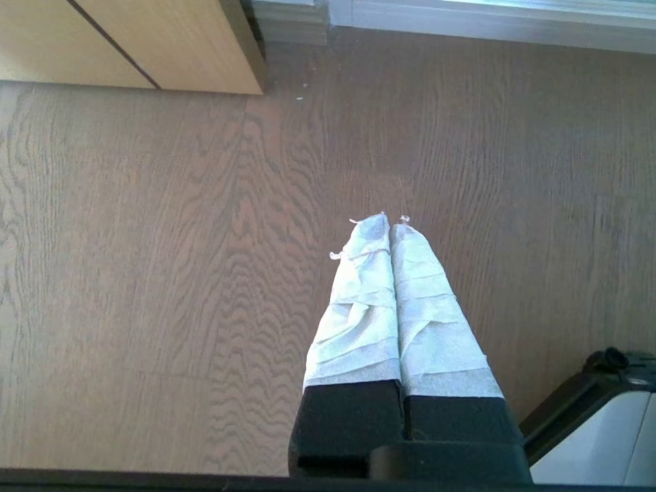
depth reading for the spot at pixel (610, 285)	64.8cm
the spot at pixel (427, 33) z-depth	69.2cm
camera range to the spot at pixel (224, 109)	69.9cm
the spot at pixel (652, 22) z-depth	61.1cm
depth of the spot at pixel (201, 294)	67.6cm
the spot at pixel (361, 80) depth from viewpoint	69.2cm
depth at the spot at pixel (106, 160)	70.0cm
